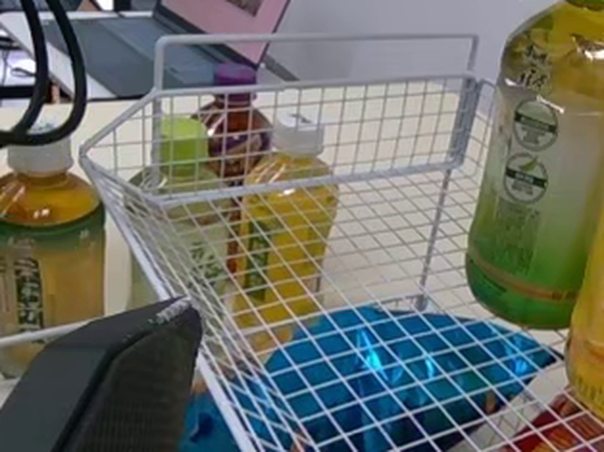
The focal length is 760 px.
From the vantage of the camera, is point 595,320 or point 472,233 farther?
point 472,233

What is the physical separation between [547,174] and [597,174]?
0.057 feet

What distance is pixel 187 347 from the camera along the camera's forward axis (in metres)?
0.098

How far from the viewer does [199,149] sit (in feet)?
1.294

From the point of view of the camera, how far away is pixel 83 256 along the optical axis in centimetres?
40.7

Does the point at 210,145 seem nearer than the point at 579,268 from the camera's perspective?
No

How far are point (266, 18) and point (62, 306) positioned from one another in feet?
2.791

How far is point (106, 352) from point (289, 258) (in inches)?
14.72

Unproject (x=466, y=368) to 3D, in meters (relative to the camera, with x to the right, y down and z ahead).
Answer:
(0.077, 0.067, 0.346)

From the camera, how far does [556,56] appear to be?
0.249 metres

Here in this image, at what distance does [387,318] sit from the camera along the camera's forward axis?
357mm

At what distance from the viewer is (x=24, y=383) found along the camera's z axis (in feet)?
0.244

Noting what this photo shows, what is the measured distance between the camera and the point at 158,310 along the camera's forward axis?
9.3 centimetres

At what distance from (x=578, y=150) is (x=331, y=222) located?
8.59 inches

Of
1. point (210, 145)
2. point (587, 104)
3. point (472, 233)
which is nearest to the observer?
point (587, 104)

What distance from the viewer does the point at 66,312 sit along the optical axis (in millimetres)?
417

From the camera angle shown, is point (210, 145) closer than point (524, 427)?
No

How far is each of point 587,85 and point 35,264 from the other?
0.935 feet

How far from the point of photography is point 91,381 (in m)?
0.073

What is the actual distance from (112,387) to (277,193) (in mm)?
347

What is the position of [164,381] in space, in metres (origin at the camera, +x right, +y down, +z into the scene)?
(-0.016, 0.018, 0.089)

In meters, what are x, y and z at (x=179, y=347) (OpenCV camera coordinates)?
(-0.015, 0.015, 0.094)

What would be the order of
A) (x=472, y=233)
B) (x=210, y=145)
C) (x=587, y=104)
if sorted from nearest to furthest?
(x=587, y=104), (x=472, y=233), (x=210, y=145)
